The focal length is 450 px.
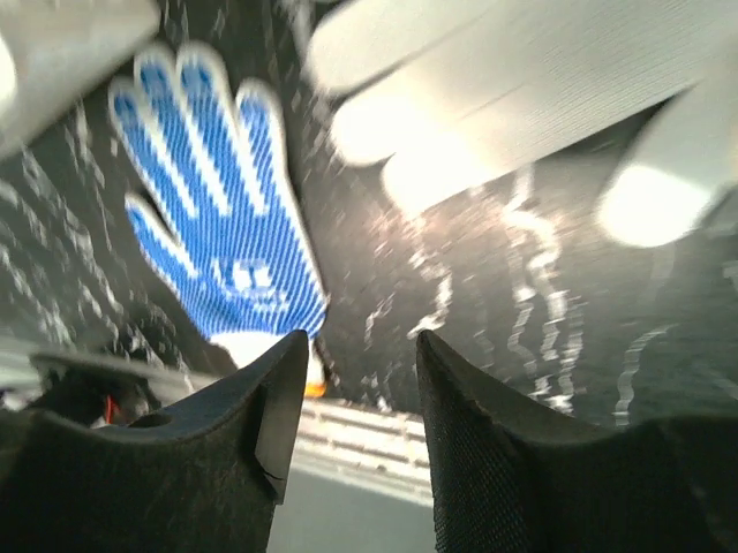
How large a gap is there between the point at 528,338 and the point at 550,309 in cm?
2.1

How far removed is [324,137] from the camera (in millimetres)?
213

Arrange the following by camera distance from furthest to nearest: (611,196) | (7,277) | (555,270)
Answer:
1. (7,277)
2. (555,270)
3. (611,196)

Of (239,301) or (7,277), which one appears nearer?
(239,301)

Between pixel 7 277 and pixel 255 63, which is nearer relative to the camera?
pixel 255 63

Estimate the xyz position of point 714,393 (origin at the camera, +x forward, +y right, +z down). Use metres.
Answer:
(0.200, 0.154, 0.050)

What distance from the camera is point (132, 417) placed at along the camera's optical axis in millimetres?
479

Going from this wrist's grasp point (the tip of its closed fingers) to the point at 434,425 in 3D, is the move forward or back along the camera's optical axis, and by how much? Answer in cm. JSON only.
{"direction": "back", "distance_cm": 3.8}

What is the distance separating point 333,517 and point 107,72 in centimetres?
39.6

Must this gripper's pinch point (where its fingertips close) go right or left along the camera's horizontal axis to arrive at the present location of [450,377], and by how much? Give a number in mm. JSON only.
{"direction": "right", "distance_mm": 20}

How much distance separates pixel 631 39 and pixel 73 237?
38.6 centimetres

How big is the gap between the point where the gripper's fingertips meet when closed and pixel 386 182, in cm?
9.0

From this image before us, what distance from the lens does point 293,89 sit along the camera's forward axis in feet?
0.676

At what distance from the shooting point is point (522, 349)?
0.759 ft

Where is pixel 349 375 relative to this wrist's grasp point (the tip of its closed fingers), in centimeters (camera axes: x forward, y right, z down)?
(15.3, -1.1, 4.3)

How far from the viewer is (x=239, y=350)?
0.319 meters

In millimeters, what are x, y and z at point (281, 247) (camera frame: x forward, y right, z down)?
(257, -50, -19)

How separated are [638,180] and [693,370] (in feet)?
0.316

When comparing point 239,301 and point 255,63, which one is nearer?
point 255,63

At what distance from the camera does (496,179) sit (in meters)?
0.189

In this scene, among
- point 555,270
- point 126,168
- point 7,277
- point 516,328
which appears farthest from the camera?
point 7,277

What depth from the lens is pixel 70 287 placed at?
0.404 metres

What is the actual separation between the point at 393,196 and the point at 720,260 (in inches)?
5.26

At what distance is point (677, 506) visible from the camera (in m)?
0.031

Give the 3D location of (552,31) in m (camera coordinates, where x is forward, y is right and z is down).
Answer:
(0.149, 0.061, -0.083)

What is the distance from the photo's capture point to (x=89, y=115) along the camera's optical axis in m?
0.273

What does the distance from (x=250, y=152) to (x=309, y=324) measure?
0.109m
